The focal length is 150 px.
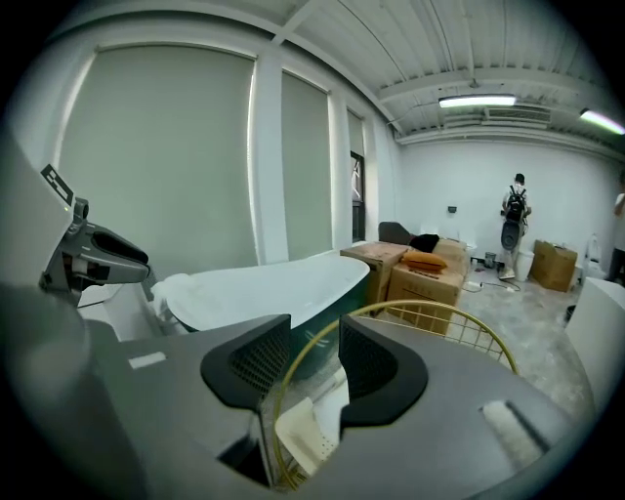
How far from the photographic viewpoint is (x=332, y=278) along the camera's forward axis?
131.4 centimetres

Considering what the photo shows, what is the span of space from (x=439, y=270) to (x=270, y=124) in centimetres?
178.8

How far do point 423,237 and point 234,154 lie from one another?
6.325ft

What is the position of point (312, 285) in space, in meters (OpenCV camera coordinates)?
(-0.009, 0.378, 1.273)

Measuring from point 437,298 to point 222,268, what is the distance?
162.1 centimetres

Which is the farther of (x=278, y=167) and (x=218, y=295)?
(x=278, y=167)

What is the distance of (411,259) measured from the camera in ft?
3.693

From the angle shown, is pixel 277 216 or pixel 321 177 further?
pixel 321 177

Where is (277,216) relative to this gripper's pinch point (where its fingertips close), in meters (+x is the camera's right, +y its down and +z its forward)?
(-0.264, -0.259, 0.997)

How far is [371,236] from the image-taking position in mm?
2308

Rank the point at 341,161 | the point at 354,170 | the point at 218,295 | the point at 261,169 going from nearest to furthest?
1. the point at 218,295
2. the point at 261,169
3. the point at 341,161
4. the point at 354,170

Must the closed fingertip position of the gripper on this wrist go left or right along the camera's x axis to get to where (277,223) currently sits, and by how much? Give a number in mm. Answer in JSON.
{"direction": "left", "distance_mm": 264}

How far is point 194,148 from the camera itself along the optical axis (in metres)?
0.743

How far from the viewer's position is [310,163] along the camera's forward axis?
1426mm

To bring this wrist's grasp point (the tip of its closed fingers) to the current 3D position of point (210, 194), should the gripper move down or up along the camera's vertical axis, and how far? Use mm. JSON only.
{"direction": "up", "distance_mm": 393}

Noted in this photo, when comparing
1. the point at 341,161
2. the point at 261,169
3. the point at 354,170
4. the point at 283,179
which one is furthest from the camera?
the point at 354,170

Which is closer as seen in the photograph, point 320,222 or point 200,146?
point 200,146

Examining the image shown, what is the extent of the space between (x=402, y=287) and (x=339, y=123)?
1876 mm

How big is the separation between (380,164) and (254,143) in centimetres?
197.5

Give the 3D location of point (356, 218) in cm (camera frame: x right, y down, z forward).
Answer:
(72.5, -41.1, 235.5)

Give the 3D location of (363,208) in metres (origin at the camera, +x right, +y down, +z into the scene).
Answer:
(0.833, -0.569, 2.310)

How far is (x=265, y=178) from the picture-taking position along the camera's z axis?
38.89 inches

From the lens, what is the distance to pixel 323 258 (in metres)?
1.340

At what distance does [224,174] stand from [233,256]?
2.049 feet

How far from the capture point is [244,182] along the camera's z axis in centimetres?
103.9

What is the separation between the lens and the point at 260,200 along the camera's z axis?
994 mm

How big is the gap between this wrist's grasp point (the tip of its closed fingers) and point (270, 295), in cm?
102.0
